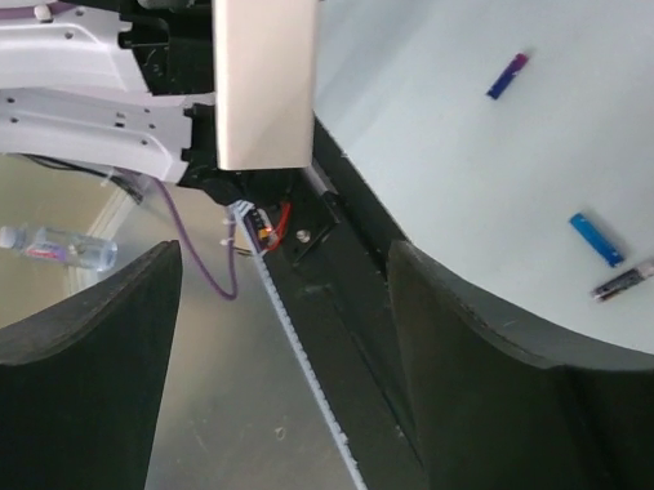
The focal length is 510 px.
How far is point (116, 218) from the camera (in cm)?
91.6
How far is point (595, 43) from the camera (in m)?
0.388
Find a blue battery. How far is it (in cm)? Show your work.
Pixel: (579, 221)
Endpoints: (573, 216), (619, 262)
Size in the image = √((619 − 573)² + (262 − 216)²) = 65 px
Physical size ≈ 4.3 cm
Depth = focal length × physical size ÷ size in the image = 510 × 4.3 ÷ 65 = 33.7 cm
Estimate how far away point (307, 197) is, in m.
0.560
